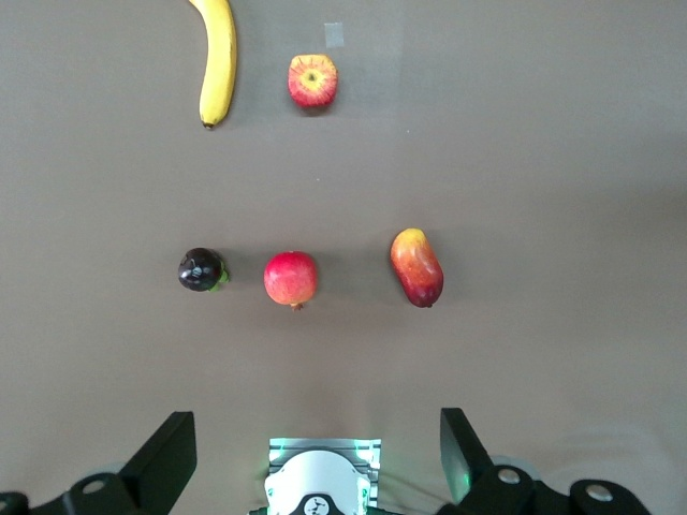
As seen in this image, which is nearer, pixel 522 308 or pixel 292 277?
pixel 292 277

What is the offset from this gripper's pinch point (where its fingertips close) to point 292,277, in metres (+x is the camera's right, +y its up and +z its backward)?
(-0.065, 0.041, -0.411)

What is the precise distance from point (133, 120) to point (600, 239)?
710mm

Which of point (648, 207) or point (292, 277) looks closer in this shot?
point (292, 277)

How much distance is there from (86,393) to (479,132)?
0.745m

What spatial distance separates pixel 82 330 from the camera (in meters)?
0.651

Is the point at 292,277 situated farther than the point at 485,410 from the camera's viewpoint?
No

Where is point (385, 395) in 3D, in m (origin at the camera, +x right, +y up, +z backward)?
(0.066, -0.227, -0.707)

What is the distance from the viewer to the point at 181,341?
26.13 inches

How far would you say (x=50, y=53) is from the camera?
1.769 feet

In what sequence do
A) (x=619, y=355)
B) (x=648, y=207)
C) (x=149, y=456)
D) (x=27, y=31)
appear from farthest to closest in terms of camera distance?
(x=619, y=355)
(x=648, y=207)
(x=27, y=31)
(x=149, y=456)

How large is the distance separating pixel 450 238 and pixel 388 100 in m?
0.222

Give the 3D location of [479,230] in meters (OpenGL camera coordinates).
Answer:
(0.201, 0.049, -0.632)

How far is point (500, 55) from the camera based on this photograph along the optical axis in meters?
0.564

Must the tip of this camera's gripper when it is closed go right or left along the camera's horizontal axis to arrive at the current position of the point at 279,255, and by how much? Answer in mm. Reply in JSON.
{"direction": "left", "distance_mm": 86}

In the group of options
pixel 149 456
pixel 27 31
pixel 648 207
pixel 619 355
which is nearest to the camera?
pixel 149 456

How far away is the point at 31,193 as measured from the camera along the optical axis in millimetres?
588

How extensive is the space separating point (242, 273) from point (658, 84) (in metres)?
0.658

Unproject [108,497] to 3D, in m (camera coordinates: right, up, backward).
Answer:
(-0.057, -0.056, -0.099)

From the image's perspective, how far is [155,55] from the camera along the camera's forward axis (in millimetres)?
545

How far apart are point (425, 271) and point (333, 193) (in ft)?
0.576

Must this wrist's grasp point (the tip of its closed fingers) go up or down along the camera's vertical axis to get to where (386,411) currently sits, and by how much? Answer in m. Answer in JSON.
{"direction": "down", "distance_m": 0.196}

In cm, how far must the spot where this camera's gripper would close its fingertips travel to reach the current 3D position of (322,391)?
55.8

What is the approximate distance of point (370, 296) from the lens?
0.656 metres

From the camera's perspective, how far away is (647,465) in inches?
30.60

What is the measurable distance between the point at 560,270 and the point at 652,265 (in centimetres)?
14.9

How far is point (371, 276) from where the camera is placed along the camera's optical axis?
2.121 feet
